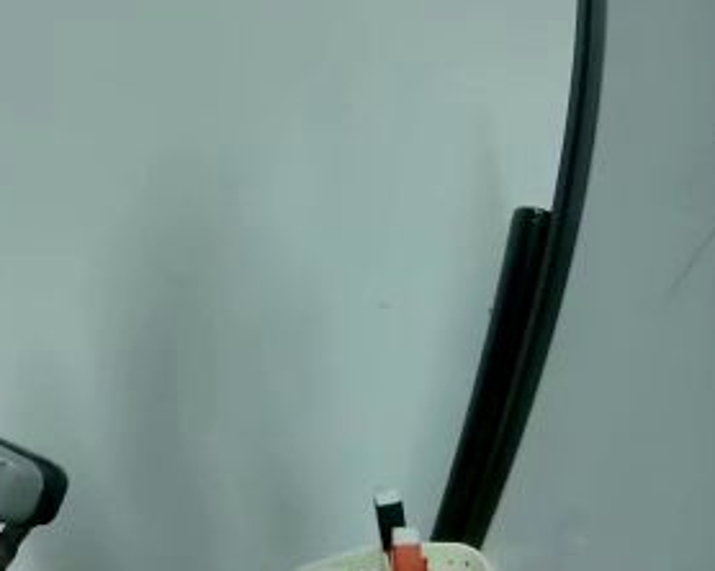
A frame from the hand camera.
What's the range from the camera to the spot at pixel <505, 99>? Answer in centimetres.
Around 64.9 cm.
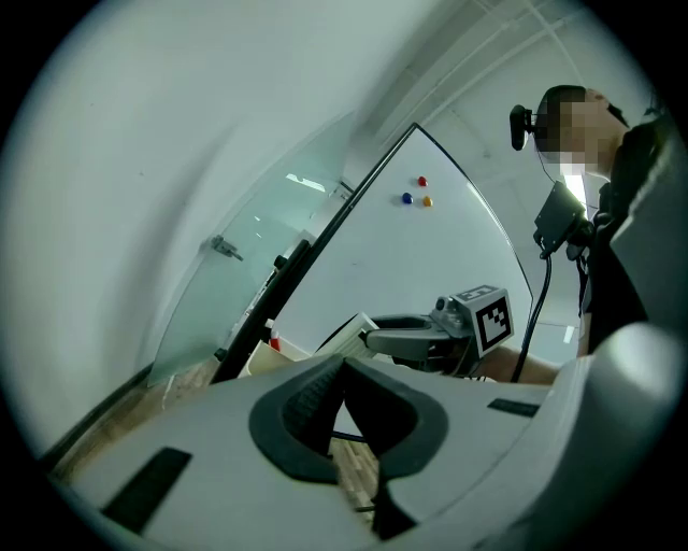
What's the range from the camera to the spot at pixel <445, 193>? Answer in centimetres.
Around 41.0 cm.
